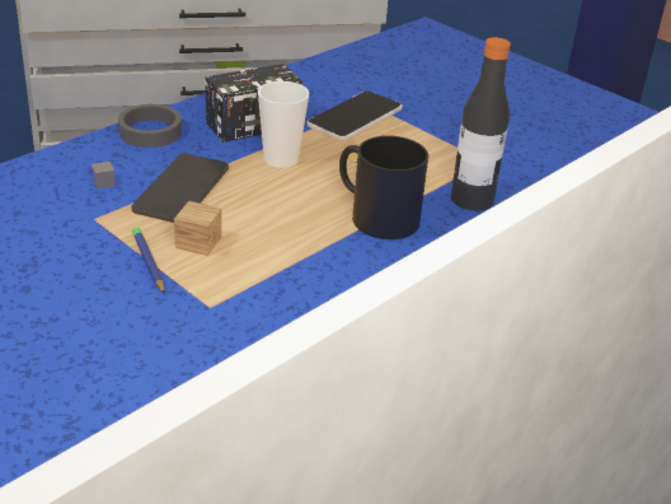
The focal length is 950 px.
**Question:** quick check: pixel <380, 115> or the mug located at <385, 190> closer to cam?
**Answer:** mug located at <385, 190>

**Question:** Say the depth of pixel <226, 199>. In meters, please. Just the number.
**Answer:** 1.27

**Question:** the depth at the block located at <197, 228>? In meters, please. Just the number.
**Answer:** 1.14

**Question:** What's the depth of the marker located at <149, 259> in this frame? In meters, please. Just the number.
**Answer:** 1.13

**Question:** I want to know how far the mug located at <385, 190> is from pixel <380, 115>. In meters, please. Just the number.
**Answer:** 0.33

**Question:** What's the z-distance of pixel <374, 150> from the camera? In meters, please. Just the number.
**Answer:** 1.23

